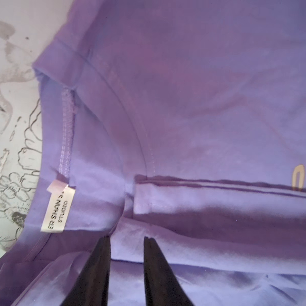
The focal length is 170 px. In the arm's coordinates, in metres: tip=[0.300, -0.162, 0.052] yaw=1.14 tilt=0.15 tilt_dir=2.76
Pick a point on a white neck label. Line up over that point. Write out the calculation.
White neck label: at (57, 209)
Spot straight below the gripper: (128, 202)
Error right in the picture ~ -0.056 m
Error up in the picture ~ -0.007 m
Picture right, in the arm's axes = (cos(yaw), sin(yaw)) = (cos(1.14), sin(1.14)) = (0.418, 0.909)
Picture up, in the arm's axes = (-sin(yaw), cos(yaw)) = (-0.909, 0.418)
Move = error right * picture right + error up * picture up = -0.056 * (0.418, 0.909) + (-0.007) * (-0.909, 0.418) = (-0.017, -0.054) m
New position = tip + move = (0.300, -0.162) + (-0.017, -0.054) = (0.283, -0.216) m
Distance to move = sqrt((-0.017)**2 + (-0.054)**2) = 0.057 m
Lined up to begin with (within 0.02 m)? 0.057 >= 0.02, so no
